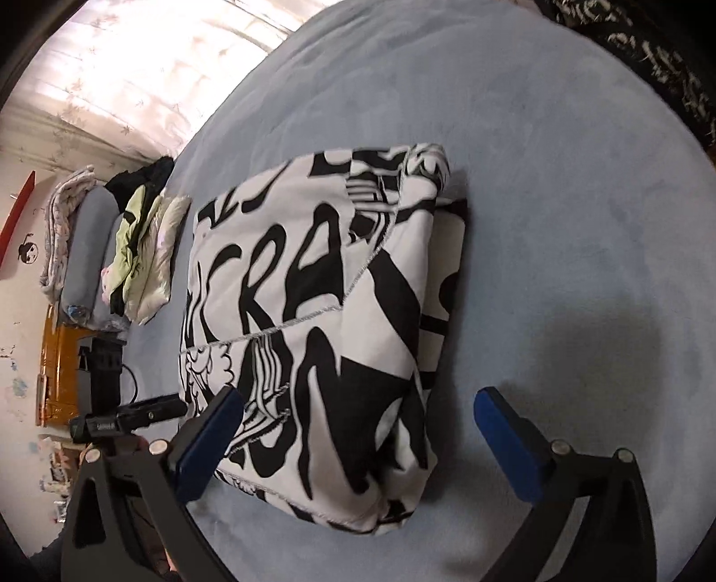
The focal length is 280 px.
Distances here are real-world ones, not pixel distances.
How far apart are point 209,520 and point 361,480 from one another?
1.071 feet

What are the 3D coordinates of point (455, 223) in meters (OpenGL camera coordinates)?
(0.052, 0.037, -0.139)

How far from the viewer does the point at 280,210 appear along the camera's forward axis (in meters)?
0.187

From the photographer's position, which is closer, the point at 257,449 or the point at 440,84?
the point at 257,449

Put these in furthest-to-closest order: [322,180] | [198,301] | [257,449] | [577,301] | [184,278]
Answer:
1. [184,278]
2. [198,301]
3. [322,180]
4. [257,449]
5. [577,301]

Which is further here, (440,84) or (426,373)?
(440,84)

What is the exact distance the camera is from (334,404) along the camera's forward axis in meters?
0.105

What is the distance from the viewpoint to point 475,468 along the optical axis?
0.107 m

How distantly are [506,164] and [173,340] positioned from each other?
0.515 meters

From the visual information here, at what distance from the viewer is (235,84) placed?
2.849ft

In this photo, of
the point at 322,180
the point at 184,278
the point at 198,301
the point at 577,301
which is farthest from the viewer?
the point at 184,278

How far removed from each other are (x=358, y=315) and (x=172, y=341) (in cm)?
43.7

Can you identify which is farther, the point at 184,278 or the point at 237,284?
the point at 184,278

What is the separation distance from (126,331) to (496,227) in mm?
1243

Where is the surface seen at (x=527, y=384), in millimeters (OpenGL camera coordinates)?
(80, -42, -106)

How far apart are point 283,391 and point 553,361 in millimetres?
136

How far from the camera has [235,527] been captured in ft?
0.631

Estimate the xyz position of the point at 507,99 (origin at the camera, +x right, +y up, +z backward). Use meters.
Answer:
(0.110, 0.144, -0.145)

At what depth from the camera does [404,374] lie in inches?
4.07

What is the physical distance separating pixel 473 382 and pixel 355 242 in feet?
0.313

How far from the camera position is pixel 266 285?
0.558 feet

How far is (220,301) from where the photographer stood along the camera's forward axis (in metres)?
0.192

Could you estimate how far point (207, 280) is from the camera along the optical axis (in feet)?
0.700
